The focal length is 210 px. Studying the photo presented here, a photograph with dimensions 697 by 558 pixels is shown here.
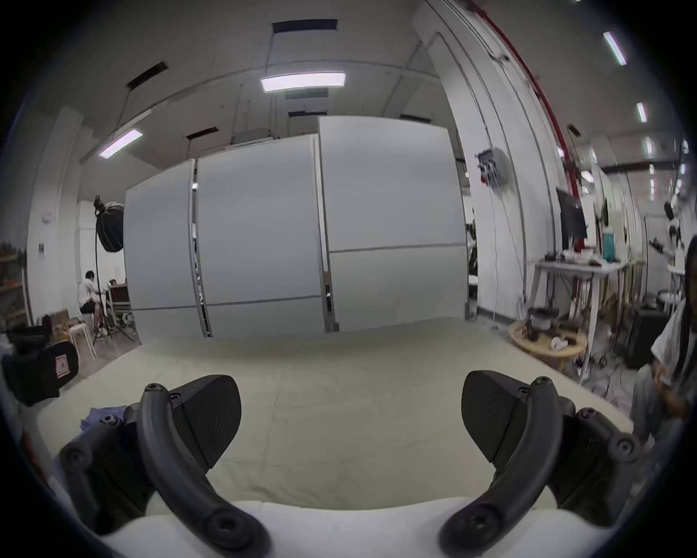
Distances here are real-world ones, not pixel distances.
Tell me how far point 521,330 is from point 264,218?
6.353 ft

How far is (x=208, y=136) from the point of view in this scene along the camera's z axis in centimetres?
466.3

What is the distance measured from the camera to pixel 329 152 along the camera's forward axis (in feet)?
4.459

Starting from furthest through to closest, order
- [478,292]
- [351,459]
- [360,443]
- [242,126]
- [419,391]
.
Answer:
[242,126] → [478,292] → [419,391] → [360,443] → [351,459]

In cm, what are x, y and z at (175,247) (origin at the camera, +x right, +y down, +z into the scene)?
(-140.5, -25.9, 129.0)

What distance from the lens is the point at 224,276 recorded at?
1390mm

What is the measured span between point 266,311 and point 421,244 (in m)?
1.293

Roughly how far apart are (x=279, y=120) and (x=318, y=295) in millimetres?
6496

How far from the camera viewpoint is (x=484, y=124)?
157.5cm

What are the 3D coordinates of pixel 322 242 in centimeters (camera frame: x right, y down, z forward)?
(-18.2, -26.5, 146.1)

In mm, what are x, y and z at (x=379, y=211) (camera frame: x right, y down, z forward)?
(228, -499, 1460)

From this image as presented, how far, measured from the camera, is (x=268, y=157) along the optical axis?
1328mm

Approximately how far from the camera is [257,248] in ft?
4.600

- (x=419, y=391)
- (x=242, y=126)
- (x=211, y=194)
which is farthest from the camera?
(x=242, y=126)

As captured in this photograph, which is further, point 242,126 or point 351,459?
point 242,126

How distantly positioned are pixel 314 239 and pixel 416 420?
1275mm

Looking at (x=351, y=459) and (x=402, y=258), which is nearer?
(x=351, y=459)

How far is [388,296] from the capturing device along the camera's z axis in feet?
5.029

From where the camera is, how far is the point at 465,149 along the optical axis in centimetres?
199.6

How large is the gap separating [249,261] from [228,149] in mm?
972

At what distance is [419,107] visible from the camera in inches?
195.96

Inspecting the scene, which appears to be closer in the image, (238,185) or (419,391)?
(419,391)

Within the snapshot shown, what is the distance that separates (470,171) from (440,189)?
1065 mm
